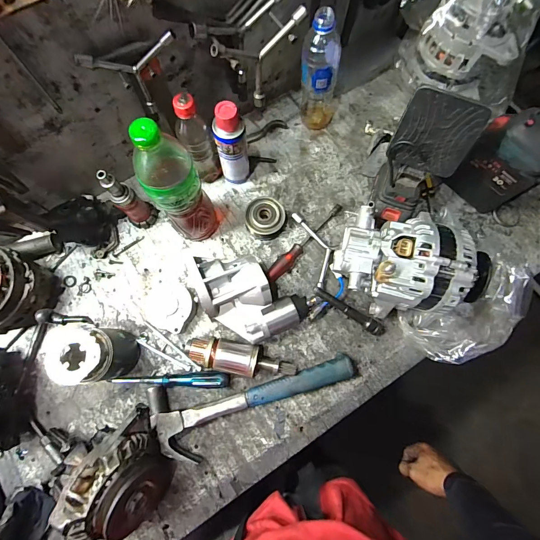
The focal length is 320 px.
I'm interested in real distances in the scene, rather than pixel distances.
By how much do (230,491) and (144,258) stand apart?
417 mm

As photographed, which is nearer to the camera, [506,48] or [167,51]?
[167,51]

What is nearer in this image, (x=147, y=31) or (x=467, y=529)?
(x=147, y=31)

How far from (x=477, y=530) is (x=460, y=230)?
1.372 feet

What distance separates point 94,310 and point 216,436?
30.4 cm

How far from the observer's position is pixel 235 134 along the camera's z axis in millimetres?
502

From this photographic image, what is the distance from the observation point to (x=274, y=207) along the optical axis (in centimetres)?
57.6

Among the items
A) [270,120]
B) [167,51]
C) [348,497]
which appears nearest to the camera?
[167,51]

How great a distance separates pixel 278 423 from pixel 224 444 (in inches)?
3.70

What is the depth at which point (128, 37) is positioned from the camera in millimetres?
404

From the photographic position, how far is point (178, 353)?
552 millimetres

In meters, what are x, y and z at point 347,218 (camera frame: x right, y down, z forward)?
(0.150, -0.098, 0.620)

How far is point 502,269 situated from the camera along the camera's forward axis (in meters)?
0.545

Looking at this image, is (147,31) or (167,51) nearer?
(147,31)

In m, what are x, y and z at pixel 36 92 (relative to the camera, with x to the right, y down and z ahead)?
(-0.290, -0.221, 0.401)

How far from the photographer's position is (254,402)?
0.512 m

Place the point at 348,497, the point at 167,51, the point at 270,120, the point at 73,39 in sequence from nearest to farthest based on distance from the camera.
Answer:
the point at 73,39 → the point at 167,51 → the point at 348,497 → the point at 270,120

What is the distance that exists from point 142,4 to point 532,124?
1.792 ft

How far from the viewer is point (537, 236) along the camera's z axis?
619mm

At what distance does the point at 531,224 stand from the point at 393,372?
0.402m

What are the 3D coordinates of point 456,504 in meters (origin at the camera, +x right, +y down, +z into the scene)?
(0.285, 0.359, 0.494)

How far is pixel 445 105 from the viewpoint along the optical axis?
43.9 cm

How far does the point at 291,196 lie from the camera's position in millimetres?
630
